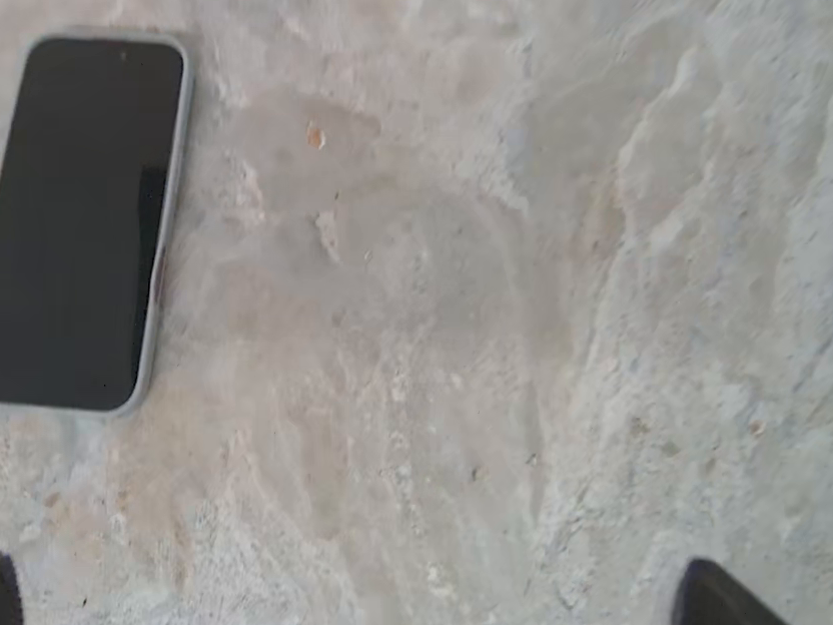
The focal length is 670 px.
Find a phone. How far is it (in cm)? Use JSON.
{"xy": [59, 338], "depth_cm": 26.2}
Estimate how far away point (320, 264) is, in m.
0.277
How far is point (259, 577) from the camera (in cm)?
24.4
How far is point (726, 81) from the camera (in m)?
0.295
